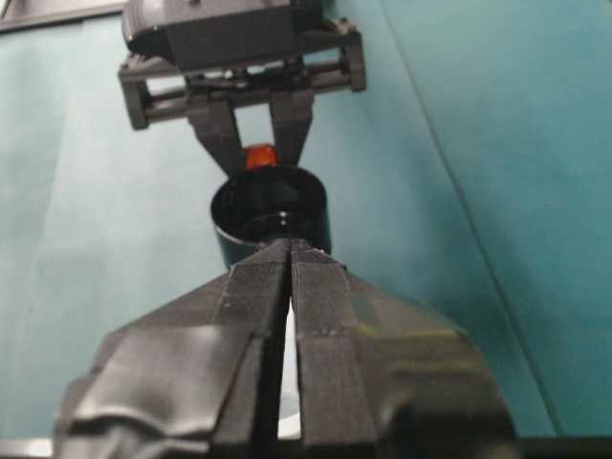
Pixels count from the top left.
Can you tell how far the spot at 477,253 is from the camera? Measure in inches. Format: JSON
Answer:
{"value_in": 17.6}
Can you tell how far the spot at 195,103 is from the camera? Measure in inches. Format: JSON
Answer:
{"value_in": 14.1}
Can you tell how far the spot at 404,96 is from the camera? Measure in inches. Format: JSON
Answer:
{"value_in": 23.4}
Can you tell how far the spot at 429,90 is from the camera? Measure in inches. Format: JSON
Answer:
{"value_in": 23.4}
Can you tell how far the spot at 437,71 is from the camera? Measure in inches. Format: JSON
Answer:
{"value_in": 24.3}
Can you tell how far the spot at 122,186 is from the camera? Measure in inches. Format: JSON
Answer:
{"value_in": 21.3}
